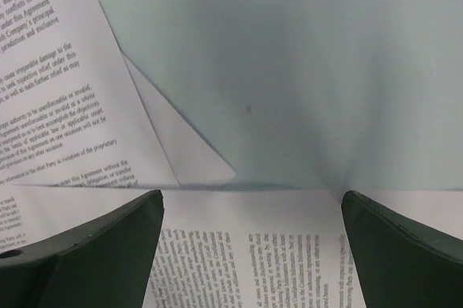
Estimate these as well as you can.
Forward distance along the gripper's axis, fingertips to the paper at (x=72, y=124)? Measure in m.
0.040 meters
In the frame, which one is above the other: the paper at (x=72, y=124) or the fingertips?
the paper at (x=72, y=124)
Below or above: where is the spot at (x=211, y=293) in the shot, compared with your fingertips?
below
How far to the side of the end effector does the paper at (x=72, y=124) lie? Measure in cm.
left 9.7 centimeters
